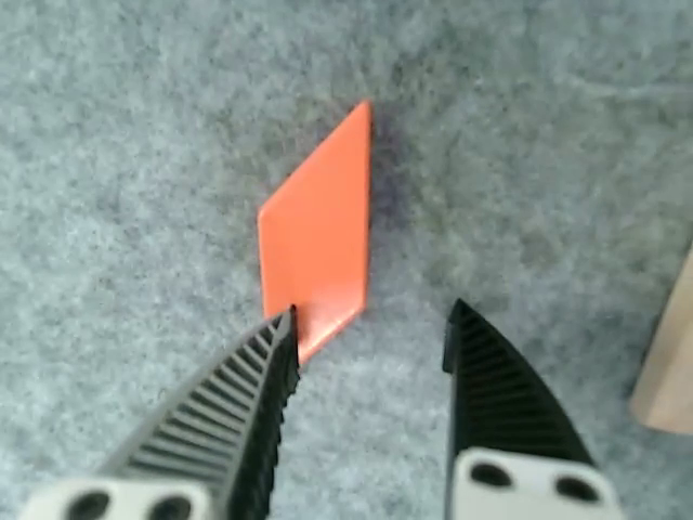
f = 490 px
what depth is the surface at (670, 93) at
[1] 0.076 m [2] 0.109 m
2
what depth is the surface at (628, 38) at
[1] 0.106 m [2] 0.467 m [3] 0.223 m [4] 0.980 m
1
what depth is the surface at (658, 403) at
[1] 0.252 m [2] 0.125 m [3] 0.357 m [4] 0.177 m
2
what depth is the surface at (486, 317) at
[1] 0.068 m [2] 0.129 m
2
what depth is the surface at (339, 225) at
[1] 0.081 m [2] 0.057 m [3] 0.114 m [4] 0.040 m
3
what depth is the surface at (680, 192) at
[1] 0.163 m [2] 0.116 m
2
